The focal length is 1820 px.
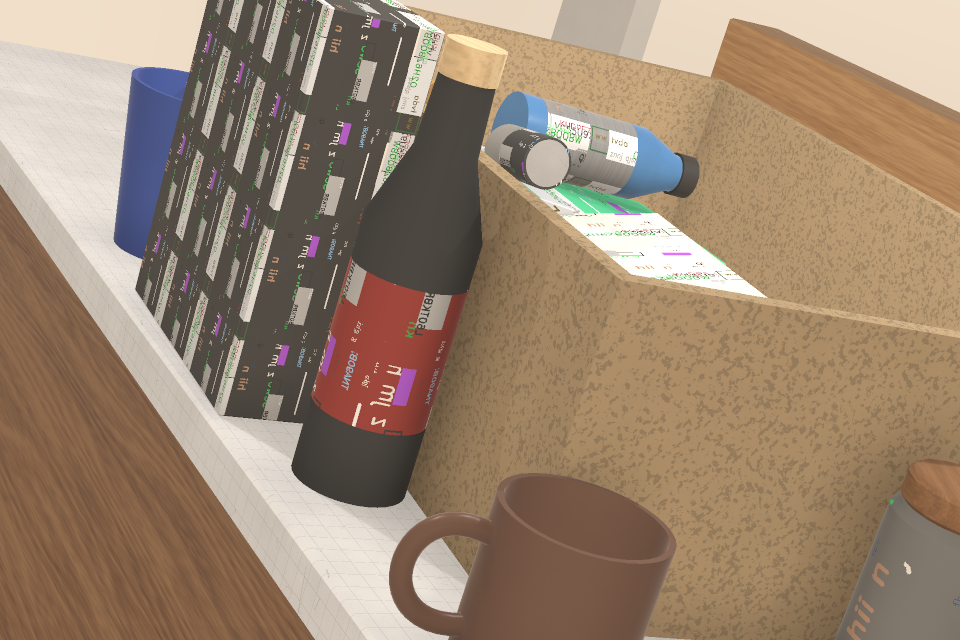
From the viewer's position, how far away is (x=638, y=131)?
124.5cm

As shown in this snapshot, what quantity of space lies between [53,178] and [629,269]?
18.09 inches

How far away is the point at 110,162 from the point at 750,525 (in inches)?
26.39

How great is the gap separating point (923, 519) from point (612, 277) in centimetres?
18.8

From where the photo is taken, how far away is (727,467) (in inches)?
32.82

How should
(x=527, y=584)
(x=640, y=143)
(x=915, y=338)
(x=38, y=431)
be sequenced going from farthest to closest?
1. (x=38, y=431)
2. (x=640, y=143)
3. (x=915, y=338)
4. (x=527, y=584)

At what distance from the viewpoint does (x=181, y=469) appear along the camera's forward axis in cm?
297.6

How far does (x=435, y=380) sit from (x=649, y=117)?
59.2 centimetres

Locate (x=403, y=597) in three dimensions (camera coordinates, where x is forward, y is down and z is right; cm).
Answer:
(75.1, 11.4, -3.2)

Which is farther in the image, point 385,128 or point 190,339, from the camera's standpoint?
point 190,339

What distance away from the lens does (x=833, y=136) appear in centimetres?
305.0

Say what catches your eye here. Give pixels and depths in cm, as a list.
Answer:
- bottle (604, 149): 122.4 cm

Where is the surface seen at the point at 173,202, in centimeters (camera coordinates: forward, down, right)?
(105.6, -6.8, -17.8)

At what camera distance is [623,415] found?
31.52 inches

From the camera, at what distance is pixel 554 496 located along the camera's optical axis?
796 mm

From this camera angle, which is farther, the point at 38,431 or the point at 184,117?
the point at 38,431

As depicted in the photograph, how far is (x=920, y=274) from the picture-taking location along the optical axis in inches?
47.11

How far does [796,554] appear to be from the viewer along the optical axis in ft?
2.854
